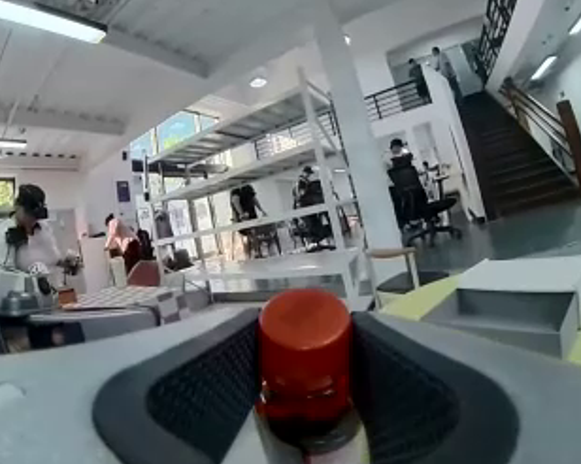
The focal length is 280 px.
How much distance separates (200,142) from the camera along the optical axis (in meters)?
2.480

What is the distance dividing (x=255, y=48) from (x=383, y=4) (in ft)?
4.284

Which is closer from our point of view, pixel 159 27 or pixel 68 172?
pixel 159 27

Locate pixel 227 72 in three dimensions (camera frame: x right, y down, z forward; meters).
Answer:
(-0.695, -1.650, 2.669)

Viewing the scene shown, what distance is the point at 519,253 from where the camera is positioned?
5.926 feet

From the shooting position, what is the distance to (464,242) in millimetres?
2615

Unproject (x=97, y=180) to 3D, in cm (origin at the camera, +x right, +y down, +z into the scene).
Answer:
(-387.2, -89.0, 509.2)

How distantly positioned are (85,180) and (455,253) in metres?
6.131

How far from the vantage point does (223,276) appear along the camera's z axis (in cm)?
242.7

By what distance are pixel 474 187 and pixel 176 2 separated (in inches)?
154.16

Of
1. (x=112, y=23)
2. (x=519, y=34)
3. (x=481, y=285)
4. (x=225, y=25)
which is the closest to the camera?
(x=481, y=285)

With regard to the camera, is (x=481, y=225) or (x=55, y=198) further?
(x=55, y=198)

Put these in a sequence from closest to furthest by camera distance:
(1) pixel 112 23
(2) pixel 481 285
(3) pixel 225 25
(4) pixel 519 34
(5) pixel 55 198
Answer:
(2) pixel 481 285 → (1) pixel 112 23 → (3) pixel 225 25 → (4) pixel 519 34 → (5) pixel 55 198

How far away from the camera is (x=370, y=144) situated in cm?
207.4

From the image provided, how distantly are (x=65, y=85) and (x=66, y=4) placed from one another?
4.466 feet

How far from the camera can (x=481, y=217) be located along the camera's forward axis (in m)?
3.249

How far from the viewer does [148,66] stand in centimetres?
260.0

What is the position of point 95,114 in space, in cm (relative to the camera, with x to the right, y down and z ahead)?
(-273.9, -150.6, 332.1)

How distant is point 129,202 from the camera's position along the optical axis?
5.697m

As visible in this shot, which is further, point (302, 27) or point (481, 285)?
point (302, 27)

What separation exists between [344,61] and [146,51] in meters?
1.855

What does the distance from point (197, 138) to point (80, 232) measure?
3.951 m

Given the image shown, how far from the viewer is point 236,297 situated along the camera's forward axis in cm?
322.8
